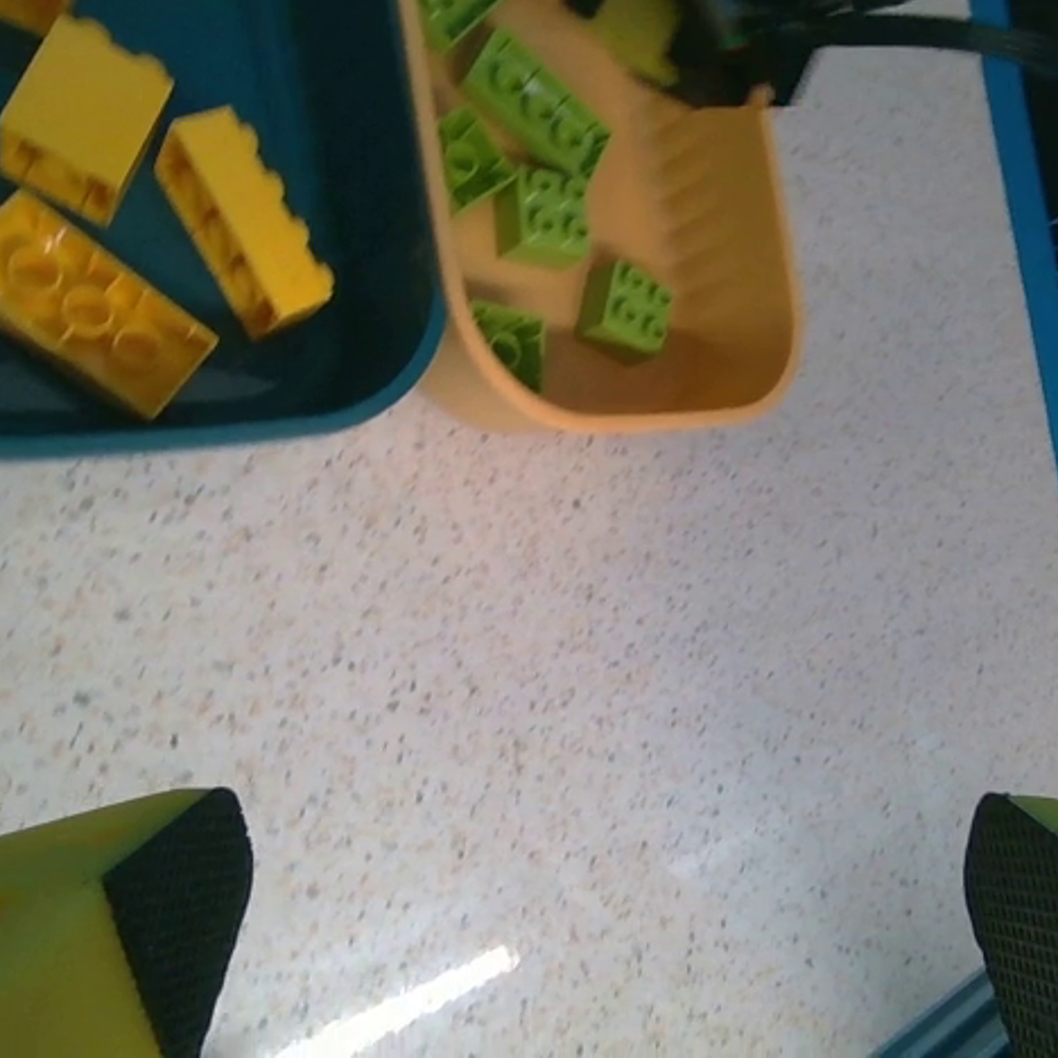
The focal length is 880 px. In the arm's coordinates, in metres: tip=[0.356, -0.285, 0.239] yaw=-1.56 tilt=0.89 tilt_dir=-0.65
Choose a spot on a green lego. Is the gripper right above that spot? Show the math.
Green lego: pixel (507, 80)
Spot straight below the gripper: (176, 731)
Error right in the image ≈ 0.096 m
Error up in the image ≈ 0.252 m
Image right, in the arm's axes = (cos(yaw), sin(yaw)) = (cos(-1.56), sin(-1.56)) = (0.011, -1.000)
Image up, in the arm's axes = (-sin(yaw), cos(yaw)) = (1.000, 0.011)
Move = error right · image right + error up · image up = 0.096 · (0.011, -1.000) + 0.252 · (1.000, 0.011) = (0.253, -0.093) m
New position = tip + move = (0.356, -0.285) + (0.253, -0.093) = (0.609, -0.378) m
Length of the move = √(0.253² + (-0.093)²) = 0.270 m
Lined up (within 0.02 m)? 0.270 ≥ 0.02, so no
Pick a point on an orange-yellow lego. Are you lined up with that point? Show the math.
Orange-yellow lego: pixel (30, 272)
Spot straight below the gripper: (176, 731)
Error right in the image ≈ -0.054 m
Error up in the image ≈ 0.127 m
Image right, in the arm's axes = (cos(yaw), sin(yaw)) = (cos(-1.56), sin(-1.56)) = (0.011, -1.000)
Image up, in the arm's axes = (-sin(yaw), cos(yaw)) = (1.000, 0.011)
Move = error right · image right + error up · image up = -0.054 · (0.011, -1.000) + 0.127 · (1.000, 0.011) = (0.126, 0.055) m
New position = tip + move = (0.356, -0.285) + (0.126, 0.055) = (0.482, -0.230) m
Length of the move = √(0.126² + 0.055²) = 0.137 m
Lined up (within 0.02 m)? 0.137 ≥ 0.02, so no
